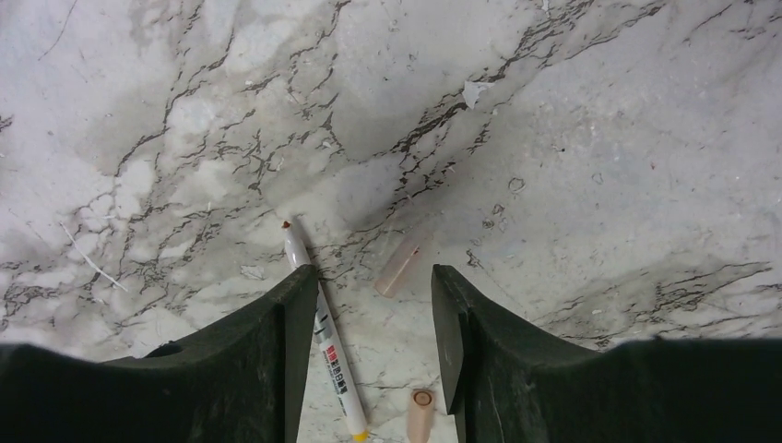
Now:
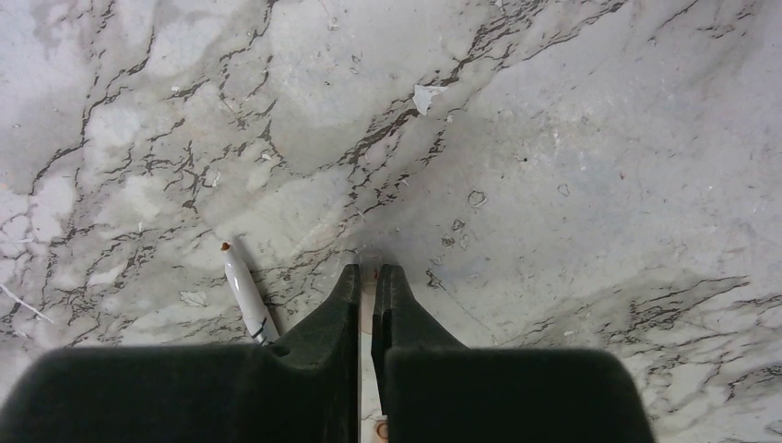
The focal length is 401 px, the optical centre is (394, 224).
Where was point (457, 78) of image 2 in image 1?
[504, 75]
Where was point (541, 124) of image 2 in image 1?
[579, 117]
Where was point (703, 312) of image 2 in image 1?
[725, 295]
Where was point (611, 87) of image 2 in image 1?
[646, 84]
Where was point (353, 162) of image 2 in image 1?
[405, 150]
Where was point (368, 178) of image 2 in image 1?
[418, 165]
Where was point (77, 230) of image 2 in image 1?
[154, 208]
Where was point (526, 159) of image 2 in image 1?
[563, 149]
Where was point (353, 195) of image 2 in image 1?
[403, 180]
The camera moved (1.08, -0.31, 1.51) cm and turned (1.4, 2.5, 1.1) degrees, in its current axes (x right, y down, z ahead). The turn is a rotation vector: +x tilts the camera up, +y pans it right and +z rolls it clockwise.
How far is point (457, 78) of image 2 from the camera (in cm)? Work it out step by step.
Same point in image 1: (504, 75)
Lens distortion: small
With the camera's turn undone = (504, 75) rotated by (-1.4, -2.5, -1.1) degrees = (482, 86)
Disparity in x = 482 − 457 = 25 px
Pixels from centre = 482 − 394 = 88 px
Depth = (focal length × move right − pixels from centre × move ahead) ÷ disparity = (401 × 1.08 − 88 × 1.51) ÷ 25 = (433.08 − 132.88) ÷ 25 = 300.2 ÷ 25 = 12.0 cm
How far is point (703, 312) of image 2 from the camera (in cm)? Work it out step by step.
Same point in image 1: (725, 295)
Lens distortion: small
With the camera's turn undone = (725, 295) rotated by (-1.4, -2.5, -1.1) degrees = (699, 297)
Disparity in y = 297 − 312 = -15 px
Pixels from centre = 297 − 224 = 73 px
Depth = (focal length × move down − pixels from centre × move ahead) ÷ disparity = (401 × (-0.31) − 73 × 1.51) ÷ (-15) = (-124.31 − 110.23) ÷ (-15) = -234.54 ÷ (-15) = 15.6 cm
